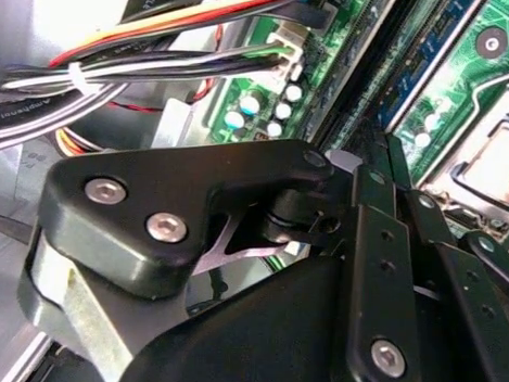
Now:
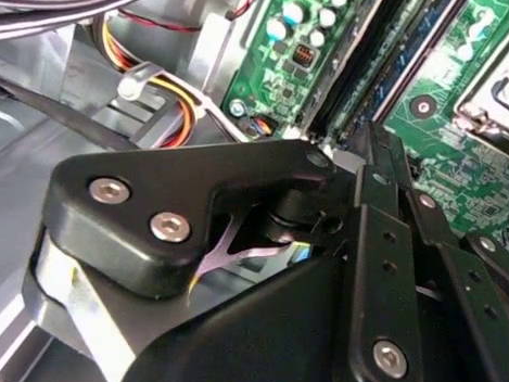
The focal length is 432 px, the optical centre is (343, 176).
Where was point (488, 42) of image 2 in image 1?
[447, 127]
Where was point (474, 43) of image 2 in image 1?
[432, 131]
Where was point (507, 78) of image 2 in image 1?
[466, 162]
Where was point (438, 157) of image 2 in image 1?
hidden
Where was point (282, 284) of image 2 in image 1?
on the gripper
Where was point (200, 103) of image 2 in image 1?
hidden
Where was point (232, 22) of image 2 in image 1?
[193, 105]
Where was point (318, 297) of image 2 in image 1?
on the gripper
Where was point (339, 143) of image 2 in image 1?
hidden
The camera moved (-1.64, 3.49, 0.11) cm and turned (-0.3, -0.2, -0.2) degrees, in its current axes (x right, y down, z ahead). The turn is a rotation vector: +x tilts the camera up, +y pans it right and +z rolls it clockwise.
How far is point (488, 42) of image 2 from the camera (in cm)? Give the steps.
Same point in image 1: (447, 127)
Lens distortion: small
Without the rotation = (447, 127) rotated by (0.3, 0.2, 0.2) degrees = (449, 125)
Disparity in y = 125 − 42 = 83 px
Pixels from centre = 125 − 176 = -51 px
Depth = (focal length × move down − pixels from centre × move ahead) / disparity = (432 × 3.49 − (-51) × 0.11) / 83 = (1507.68 − (-5.61)) / 83 = 1513.29 / 83 = 18.2 cm
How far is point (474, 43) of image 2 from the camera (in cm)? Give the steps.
Same point in image 1: (432, 131)
Lens distortion: small
Without the rotation = (432, 131) rotated by (0.3, 0.2, 0.2) degrees = (434, 129)
Disparity in y = 129 − 43 = 86 px
Pixels from centre = 129 − 176 = -47 px
Depth = (focal length × move down − pixels from centre × move ahead) / disparity = (432 × 3.49 − (-47) × 0.11) / 86 = (1507.68 − (-5.17)) / 86 = 1512.85 / 86 = 17.6 cm
